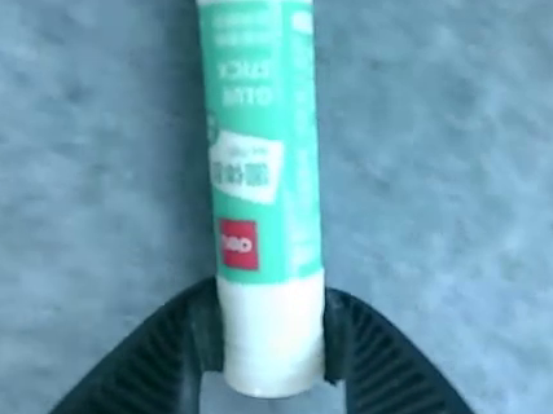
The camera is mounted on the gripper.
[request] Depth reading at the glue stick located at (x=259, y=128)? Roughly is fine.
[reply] 0.11 meters.
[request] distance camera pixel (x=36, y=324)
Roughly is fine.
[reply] 0.14 meters.
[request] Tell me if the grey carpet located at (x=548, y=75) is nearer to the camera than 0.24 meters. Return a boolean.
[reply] True
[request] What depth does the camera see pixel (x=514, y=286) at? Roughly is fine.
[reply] 0.13 meters.
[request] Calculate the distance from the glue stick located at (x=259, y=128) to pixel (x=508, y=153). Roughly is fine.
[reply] 0.06 meters.
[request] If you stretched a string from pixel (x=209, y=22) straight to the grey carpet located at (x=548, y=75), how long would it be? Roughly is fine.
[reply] 0.07 meters.
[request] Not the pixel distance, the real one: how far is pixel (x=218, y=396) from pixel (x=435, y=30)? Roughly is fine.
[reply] 0.10 meters.
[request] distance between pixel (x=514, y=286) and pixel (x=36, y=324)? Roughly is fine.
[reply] 0.11 meters.
